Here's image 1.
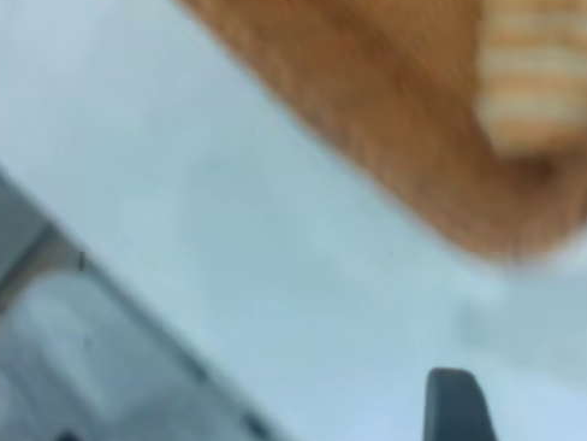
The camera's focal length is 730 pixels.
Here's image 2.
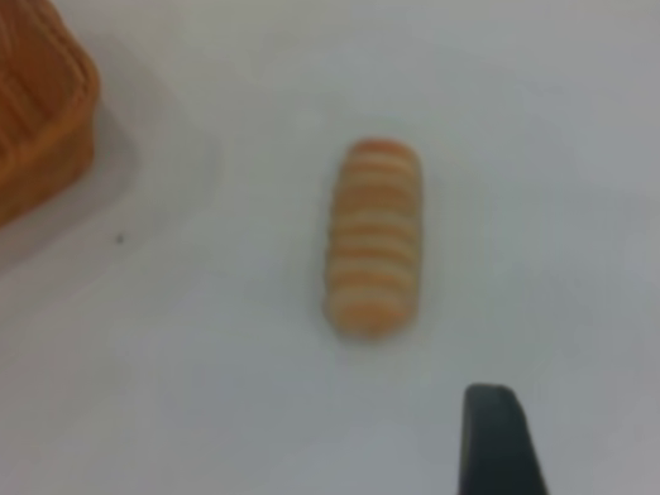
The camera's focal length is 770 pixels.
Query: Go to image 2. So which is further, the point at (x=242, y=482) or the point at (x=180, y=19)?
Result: point at (x=180, y=19)
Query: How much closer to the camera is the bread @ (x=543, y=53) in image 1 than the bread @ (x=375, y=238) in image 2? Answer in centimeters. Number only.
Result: 18.9
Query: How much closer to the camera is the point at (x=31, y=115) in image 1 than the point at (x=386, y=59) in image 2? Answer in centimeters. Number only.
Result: 17.1
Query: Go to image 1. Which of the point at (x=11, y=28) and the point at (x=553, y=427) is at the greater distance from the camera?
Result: point at (x=11, y=28)
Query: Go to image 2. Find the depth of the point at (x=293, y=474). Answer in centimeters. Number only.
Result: 46.9
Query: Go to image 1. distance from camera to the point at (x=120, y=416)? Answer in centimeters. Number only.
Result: 75.9
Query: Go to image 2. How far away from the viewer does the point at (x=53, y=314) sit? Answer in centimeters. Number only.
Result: 52.6
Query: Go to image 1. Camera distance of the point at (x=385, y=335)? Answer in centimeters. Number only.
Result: 40.7
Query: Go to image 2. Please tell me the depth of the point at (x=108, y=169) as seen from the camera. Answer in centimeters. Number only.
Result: 58.6
